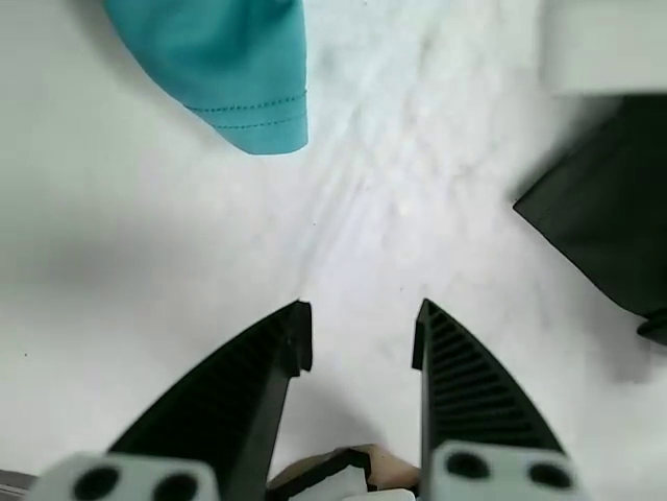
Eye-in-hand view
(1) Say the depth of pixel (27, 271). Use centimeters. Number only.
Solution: 21.7
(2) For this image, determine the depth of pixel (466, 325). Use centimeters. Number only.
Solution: 23.2
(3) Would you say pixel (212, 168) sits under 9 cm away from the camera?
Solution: No.
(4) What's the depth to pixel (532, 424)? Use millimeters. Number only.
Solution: 85
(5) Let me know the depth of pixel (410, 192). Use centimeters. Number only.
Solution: 20.1
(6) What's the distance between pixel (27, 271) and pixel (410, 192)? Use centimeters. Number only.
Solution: 17.7
